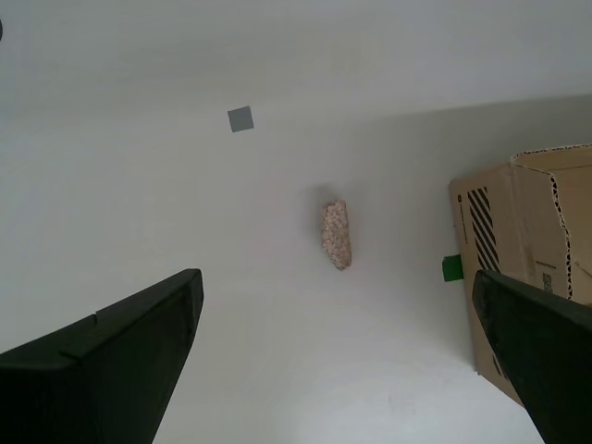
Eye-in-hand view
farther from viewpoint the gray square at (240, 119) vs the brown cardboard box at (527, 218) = the gray square
